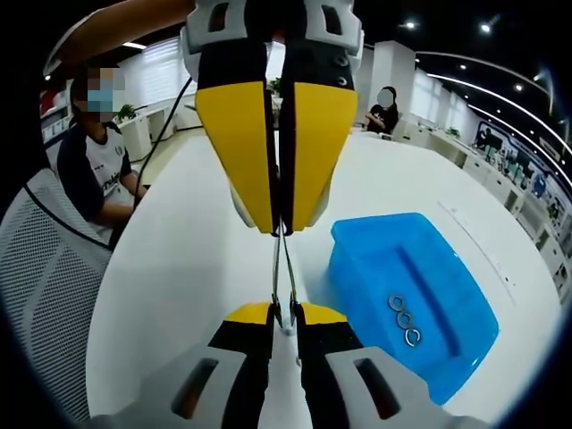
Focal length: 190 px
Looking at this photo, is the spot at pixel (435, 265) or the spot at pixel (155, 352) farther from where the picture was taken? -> The spot at pixel (435, 265).
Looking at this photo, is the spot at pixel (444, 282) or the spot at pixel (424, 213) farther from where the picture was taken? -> The spot at pixel (424, 213).
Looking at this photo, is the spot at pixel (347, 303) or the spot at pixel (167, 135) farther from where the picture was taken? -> The spot at pixel (167, 135).
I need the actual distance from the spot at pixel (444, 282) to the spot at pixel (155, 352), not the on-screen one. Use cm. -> 27.2 cm.
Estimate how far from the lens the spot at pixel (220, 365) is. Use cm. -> 4.8 cm.
